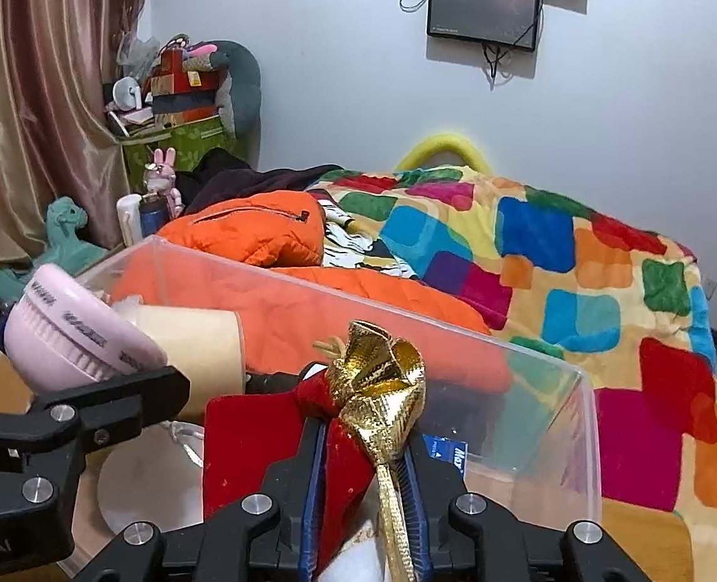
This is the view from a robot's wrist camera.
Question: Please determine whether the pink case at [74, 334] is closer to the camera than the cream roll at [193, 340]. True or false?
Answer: True

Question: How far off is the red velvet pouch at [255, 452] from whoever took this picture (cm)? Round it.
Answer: Approximately 11 cm.

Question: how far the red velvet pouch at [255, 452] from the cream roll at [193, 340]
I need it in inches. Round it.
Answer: My estimate is 3 in.

